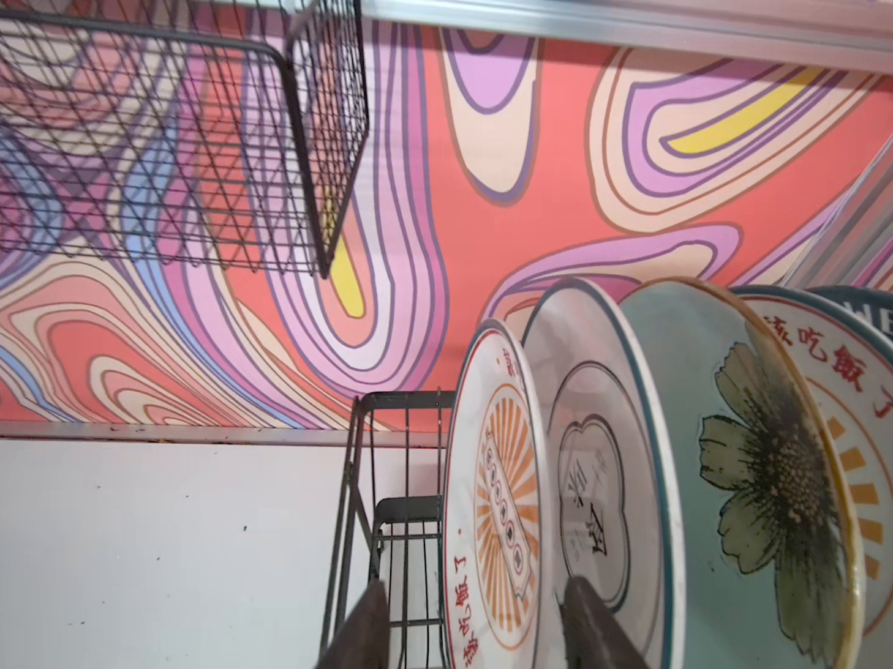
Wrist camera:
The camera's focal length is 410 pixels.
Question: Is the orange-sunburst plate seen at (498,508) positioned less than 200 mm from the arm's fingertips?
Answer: yep

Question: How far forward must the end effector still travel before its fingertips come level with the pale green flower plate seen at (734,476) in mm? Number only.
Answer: 70

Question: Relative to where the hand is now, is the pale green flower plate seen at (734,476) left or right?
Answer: right

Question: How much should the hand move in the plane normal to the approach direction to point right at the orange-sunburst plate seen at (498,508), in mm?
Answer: 6 right; 60 down

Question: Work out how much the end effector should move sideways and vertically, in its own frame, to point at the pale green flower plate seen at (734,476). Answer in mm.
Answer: 100 right; 24 down

